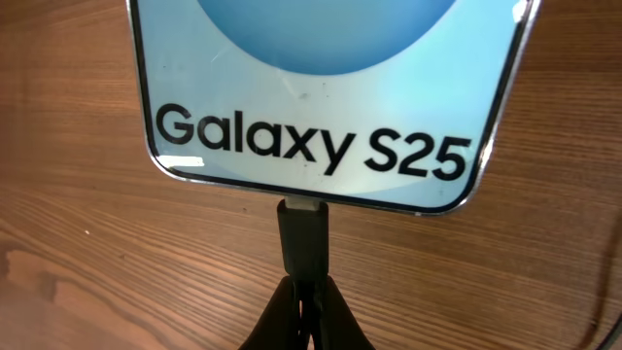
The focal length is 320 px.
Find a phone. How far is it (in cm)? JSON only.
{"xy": [327, 100], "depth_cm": 5.7}
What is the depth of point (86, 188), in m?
0.388
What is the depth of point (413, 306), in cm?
23.9
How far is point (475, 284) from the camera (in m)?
0.221
